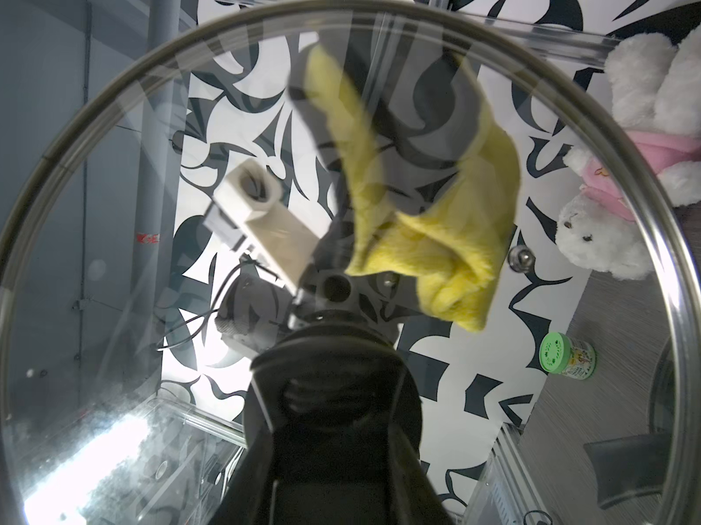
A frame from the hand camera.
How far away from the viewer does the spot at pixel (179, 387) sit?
The spot at pixel (179, 387) sits about 0.851 m away.
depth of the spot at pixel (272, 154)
0.694 m or so.
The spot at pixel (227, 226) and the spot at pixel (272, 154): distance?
Roughly 0.575 m.
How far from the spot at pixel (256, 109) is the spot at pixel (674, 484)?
My estimate is 0.787 m.
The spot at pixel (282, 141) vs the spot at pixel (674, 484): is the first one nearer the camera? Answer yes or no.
no
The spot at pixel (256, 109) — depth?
0.687 m or so.
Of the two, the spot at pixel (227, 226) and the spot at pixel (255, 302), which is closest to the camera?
It looks like the spot at pixel (227, 226) is nearer.
